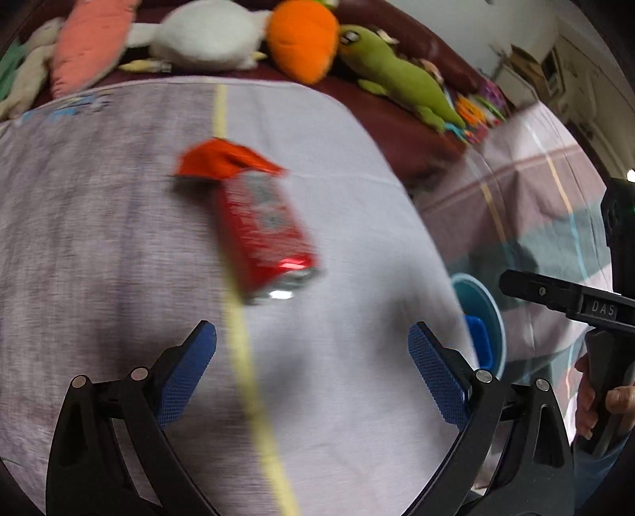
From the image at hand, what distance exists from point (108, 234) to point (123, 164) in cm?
9.0

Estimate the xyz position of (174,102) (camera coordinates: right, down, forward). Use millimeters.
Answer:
(-197, -225, 258)

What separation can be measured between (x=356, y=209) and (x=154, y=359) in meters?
0.248

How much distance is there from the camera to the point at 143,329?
0.139 metres

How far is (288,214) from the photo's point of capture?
0.562 feet

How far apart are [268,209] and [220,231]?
0.200 ft

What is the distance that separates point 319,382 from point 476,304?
447 mm

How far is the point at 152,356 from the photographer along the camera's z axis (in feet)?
0.440

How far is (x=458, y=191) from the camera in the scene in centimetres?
44.4

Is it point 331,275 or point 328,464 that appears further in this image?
point 331,275

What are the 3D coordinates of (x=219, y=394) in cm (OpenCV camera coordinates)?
(-6.3, 9.4, 14.0)

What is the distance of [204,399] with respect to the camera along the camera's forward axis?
0.135 meters

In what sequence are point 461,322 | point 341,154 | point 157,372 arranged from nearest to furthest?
point 157,372 < point 461,322 < point 341,154

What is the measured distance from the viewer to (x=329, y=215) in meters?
0.251

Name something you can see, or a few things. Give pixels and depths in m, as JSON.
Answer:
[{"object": "orange wrapper", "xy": [222, 160], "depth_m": 0.166}, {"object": "red drink can", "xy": [267, 233], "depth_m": 0.157}, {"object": "pale tablecloth", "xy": [119, 245], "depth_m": 0.156}]

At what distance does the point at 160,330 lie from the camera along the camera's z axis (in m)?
0.145

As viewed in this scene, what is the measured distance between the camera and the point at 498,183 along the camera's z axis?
38.5cm

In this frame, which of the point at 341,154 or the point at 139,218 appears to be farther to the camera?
the point at 341,154
